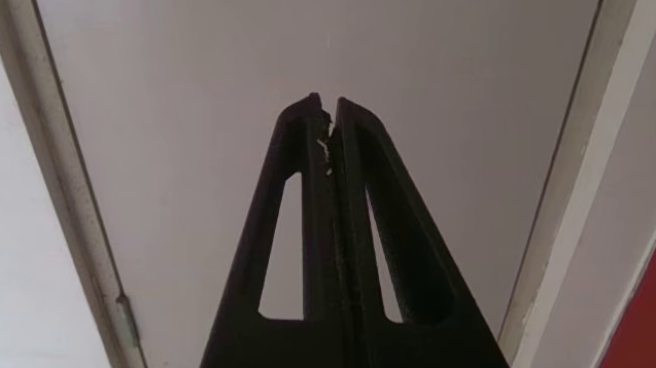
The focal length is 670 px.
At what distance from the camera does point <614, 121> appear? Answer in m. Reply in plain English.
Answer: Point <614, 121> has a depth from the camera of 0.680 metres.
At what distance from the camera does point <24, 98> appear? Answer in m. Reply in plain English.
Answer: Point <24, 98> has a depth from the camera of 0.613 metres.
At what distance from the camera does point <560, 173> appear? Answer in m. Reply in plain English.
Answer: Point <560, 173> has a depth from the camera of 0.760 metres.
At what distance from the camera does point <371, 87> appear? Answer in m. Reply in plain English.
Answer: Point <371, 87> has a depth from the camera of 0.660 metres.
